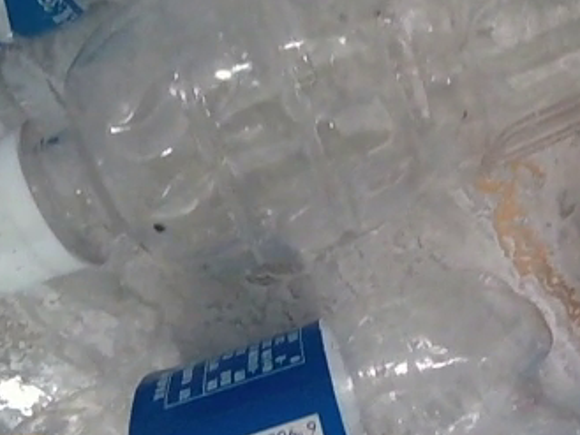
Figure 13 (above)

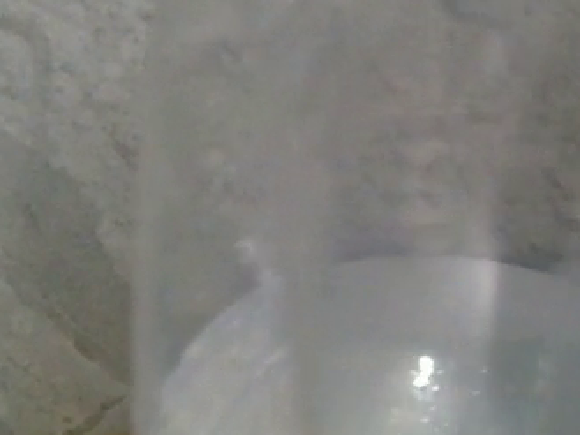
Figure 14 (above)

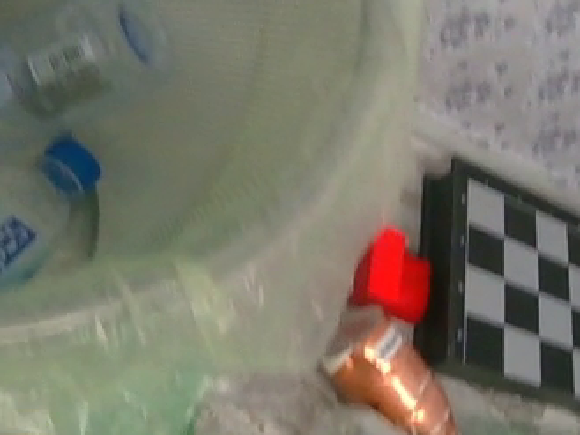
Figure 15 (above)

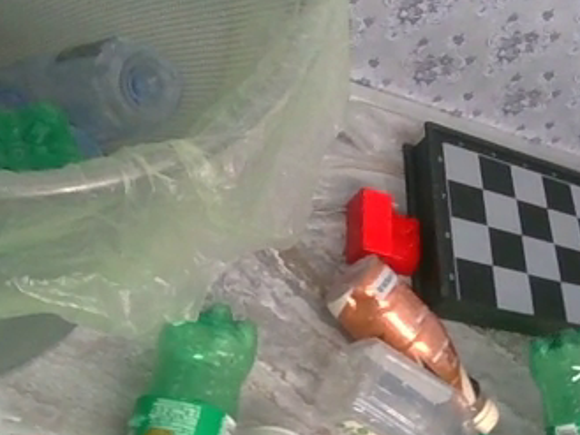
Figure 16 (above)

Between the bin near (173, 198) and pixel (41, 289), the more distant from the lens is pixel (41, 289).
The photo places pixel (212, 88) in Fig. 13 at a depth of 0.13 m.
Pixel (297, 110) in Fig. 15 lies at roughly 0.24 m from the camera.
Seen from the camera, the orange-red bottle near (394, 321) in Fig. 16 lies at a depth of 0.50 m.
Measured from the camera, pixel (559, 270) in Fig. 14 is 0.08 m away.
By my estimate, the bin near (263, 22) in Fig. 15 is 0.28 m from the camera.
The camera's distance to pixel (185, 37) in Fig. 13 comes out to 0.13 m.
